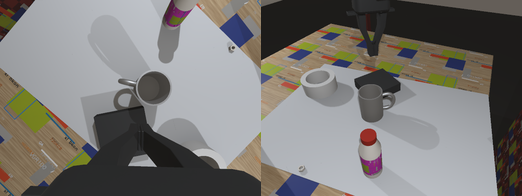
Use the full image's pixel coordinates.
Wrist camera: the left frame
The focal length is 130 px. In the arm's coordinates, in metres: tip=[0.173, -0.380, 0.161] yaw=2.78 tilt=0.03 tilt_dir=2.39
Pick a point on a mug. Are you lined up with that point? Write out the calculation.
Mug: at (151, 86)
Where the gripper would land: (134, 113)
Offset right in the image ≈ 0.040 m
Offset up in the image ≈ 0.059 m
Image right, in the arm's axes = (cos(yaw), sin(yaw)) = (cos(2.78), sin(2.78)) = (-0.935, 0.354)
Image up, in the arm's axes = (-sin(yaw), cos(yaw)) = (-0.354, -0.935)
Move = offset right · image right + offset up · image up = 0.040 · (-0.935, 0.354) + 0.059 · (-0.354, -0.935) = (-0.058, -0.041) m
Goal = tip + move = (0.173, -0.380) + (-0.058, -0.041) = (0.115, -0.421) m
Distance to move = √((-0.058)² + (-0.041)²) = 0.071 m
Lined up (within 0.02 m)? 0.071 ≥ 0.02, so no
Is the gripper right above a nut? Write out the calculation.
Nut: at (233, 47)
Where the gripper would land: (134, 113)
Offset right in the image ≈ 0.237 m
Offset up in the image ≈ 0.159 m
Image right, in the arm's axes = (cos(yaw), sin(yaw)) = (cos(2.78), sin(2.78)) = (-0.935, 0.354)
Image up, in the arm's axes = (-sin(yaw), cos(yaw)) = (-0.354, -0.935)
Move = offset right · image right + offset up · image up = 0.237 · (-0.935, 0.354) + 0.159 · (-0.354, -0.935) = (-0.278, -0.065) m
Goal = tip + move = (0.173, -0.380) + (-0.278, -0.065) = (-0.105, -0.445) m
Distance to move = √((-0.278)² + (-0.065)²) = 0.285 m
Lined up (within 0.02 m)? 0.285 ≥ 0.02, so no
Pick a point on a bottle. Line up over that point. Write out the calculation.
Bottle: at (177, 12)
Where the gripper would land: (134, 113)
Offset right in the image ≈ 0.074 m
Offset up in the image ≈ 0.199 m
Image right, in the arm's axes = (cos(yaw), sin(yaw)) = (cos(2.78), sin(2.78)) = (-0.935, 0.354)
Image up, in the arm's axes = (-sin(yaw), cos(yaw)) = (-0.354, -0.935)
Move = offset right · image right + offset up · image up = 0.074 · (-0.935, 0.354) + 0.199 · (-0.354, -0.935) = (-0.140, -0.160) m
Goal = tip + move = (0.173, -0.380) + (-0.140, -0.160) = (0.033, -0.540) m
Distance to move = √((-0.140)² + (-0.160)²) = 0.213 m
Lined up already (within 0.02 m)? 0.213 ≥ 0.02, so no
